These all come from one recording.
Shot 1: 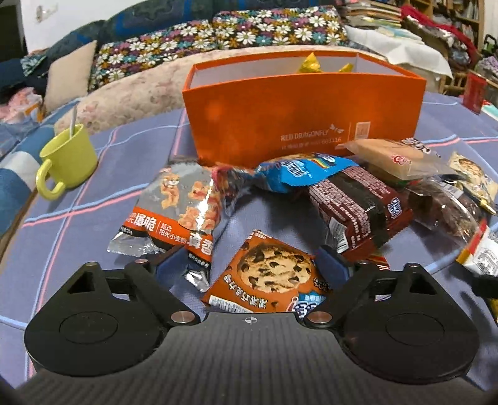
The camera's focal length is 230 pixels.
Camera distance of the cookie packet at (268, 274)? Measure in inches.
4.9 inches.

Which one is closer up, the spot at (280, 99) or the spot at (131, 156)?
The spot at (280, 99).

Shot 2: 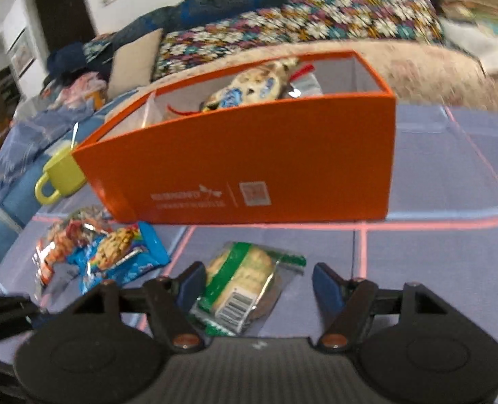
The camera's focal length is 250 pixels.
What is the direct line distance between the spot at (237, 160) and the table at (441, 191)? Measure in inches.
7.1 inches.

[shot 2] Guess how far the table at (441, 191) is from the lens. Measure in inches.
7.0 inches.

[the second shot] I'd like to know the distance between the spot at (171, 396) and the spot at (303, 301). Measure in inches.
5.0 inches.

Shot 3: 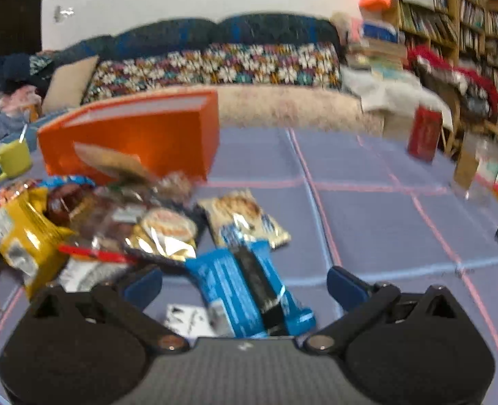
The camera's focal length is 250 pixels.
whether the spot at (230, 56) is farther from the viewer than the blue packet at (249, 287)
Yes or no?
Yes.

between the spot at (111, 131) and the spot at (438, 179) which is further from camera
The spot at (438, 179).

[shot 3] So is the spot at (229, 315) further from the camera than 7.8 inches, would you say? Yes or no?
No.

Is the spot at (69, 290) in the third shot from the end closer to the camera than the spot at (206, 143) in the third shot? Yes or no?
Yes.

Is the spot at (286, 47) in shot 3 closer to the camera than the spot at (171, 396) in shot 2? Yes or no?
No.

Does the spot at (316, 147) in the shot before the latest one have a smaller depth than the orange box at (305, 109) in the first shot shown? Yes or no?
Yes.

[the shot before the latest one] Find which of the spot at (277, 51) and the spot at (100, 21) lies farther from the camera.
The spot at (100, 21).

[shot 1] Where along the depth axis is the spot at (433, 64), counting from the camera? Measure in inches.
29.3 inches.

